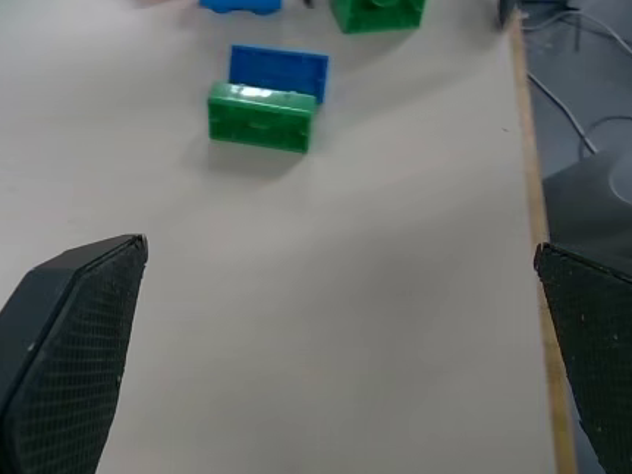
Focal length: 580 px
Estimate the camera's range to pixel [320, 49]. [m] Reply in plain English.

Around 0.210 m.

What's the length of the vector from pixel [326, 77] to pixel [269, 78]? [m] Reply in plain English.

I get 0.019 m.

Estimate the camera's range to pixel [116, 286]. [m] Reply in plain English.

It's about 0.086 m away.

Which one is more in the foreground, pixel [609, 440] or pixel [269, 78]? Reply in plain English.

That would be pixel [609, 440].

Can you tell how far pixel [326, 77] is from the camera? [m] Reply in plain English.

Estimated at 0.185 m.

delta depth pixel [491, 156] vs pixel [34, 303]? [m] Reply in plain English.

Estimated 0.112 m.

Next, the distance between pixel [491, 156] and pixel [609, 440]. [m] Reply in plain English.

approx 0.116 m

